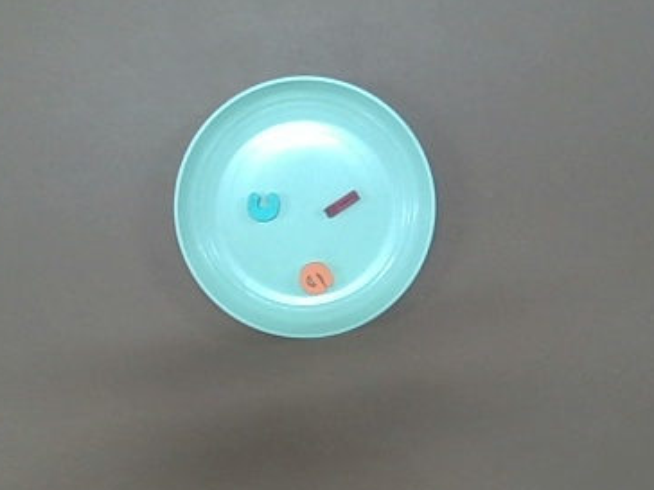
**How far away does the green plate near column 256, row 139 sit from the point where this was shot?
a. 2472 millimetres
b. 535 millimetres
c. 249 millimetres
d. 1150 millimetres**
b

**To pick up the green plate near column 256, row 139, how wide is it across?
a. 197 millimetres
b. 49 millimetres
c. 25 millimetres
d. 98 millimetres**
a

